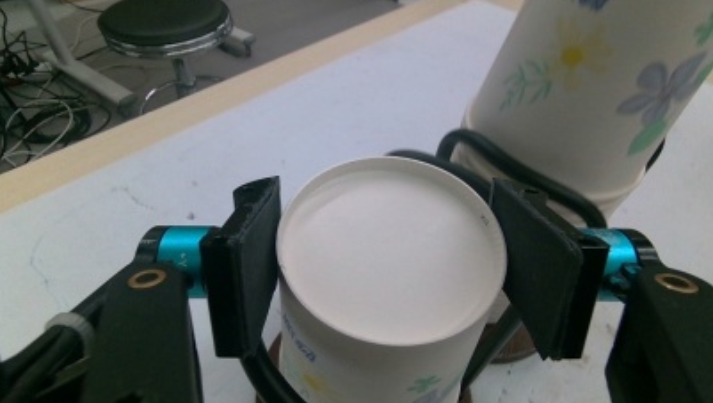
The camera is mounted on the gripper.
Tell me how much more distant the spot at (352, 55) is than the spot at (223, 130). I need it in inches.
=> 4.5 in
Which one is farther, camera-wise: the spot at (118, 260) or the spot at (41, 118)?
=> The spot at (41, 118)
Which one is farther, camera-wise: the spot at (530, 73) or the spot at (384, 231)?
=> The spot at (530, 73)
